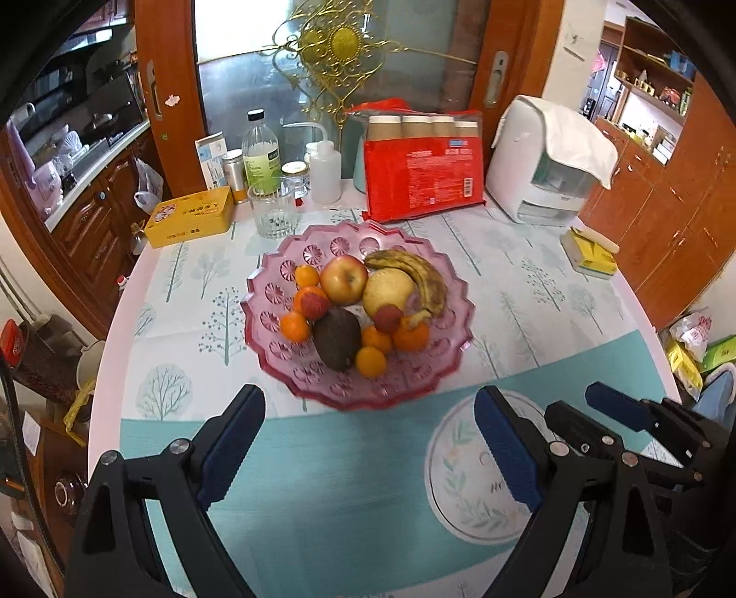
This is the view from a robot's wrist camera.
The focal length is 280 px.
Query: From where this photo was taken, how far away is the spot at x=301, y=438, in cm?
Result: Estimated at 29.4 centimetres.
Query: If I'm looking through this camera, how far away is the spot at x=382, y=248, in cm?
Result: Estimated at 41.4 centimetres.
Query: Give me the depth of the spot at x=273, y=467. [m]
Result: Estimated at 0.269 metres.
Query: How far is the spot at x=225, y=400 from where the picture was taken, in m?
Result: Roughly 0.308 metres from the viewpoint.
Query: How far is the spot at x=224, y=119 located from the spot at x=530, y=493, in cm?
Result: 70.4 centimetres
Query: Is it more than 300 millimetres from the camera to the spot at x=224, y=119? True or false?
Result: true
